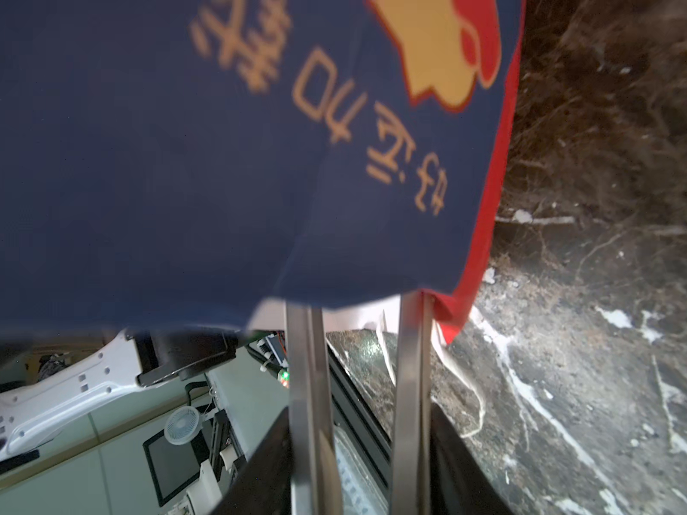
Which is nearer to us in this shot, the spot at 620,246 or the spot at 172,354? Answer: the spot at 620,246
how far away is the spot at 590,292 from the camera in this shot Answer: 13.8 cm
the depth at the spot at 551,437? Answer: 16.4 cm
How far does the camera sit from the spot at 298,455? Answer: 7.1 cm
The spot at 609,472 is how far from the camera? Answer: 14.5 cm
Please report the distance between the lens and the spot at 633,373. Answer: 13.0 cm
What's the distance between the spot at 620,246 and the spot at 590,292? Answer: 2.5 cm
